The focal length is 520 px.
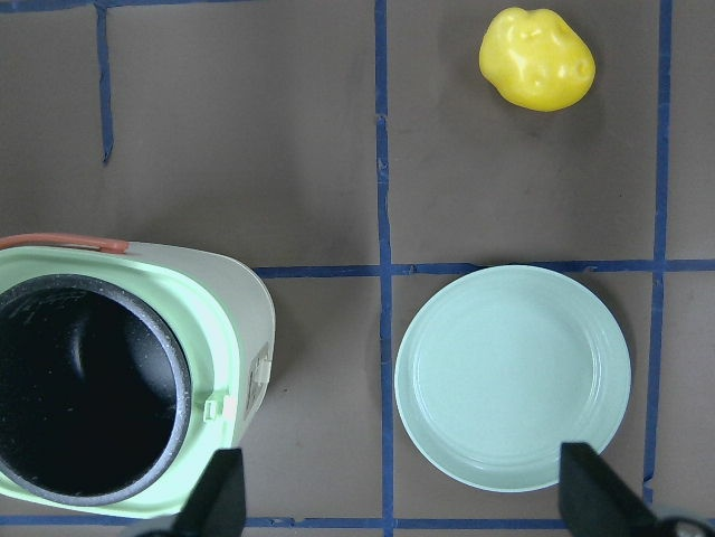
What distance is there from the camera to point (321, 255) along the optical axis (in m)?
0.467

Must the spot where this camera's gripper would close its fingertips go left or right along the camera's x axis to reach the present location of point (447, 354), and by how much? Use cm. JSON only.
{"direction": "right", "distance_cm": 6.3}

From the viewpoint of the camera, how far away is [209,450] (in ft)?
0.989

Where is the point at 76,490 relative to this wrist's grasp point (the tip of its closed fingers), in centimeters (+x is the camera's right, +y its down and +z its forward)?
(-17.9, 7.2, 14.1)

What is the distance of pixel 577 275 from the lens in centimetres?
45.9

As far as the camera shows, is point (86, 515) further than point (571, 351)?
Yes

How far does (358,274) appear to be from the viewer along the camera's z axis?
46.7 cm

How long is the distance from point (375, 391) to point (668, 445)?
273mm

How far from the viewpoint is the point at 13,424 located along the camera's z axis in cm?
31.7

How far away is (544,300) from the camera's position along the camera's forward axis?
1.477 ft

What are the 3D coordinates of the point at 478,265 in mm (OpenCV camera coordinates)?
(102, 1, 462)

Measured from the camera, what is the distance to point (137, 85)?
0.458 meters

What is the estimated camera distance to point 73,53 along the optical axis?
457mm

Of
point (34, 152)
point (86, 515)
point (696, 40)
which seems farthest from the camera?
point (86, 515)

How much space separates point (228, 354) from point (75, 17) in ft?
1.169

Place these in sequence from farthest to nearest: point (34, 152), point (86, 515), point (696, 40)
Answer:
point (86, 515) → point (34, 152) → point (696, 40)

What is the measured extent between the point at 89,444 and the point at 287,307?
0.621 ft

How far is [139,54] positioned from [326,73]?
0.550 ft

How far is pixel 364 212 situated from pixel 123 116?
232 millimetres

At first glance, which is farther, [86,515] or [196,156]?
[86,515]

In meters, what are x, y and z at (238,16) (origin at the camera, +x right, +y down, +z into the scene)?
(-0.109, -0.216, 0.448)

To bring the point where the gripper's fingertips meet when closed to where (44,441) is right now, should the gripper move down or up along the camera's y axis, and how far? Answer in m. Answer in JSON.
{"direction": "down", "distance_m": 0.052}

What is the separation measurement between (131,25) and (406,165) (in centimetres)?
27.1

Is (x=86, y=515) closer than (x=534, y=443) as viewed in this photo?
No

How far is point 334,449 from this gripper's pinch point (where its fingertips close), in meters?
0.347

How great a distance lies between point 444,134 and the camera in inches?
17.76

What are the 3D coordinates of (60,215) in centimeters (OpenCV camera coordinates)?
(-27.8, -4.6, 47.2)
